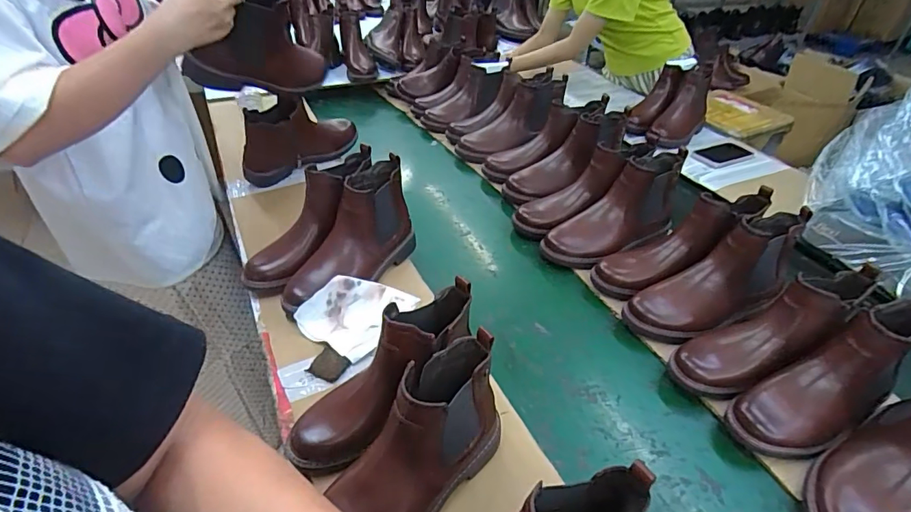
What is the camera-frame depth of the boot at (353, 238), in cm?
73.3
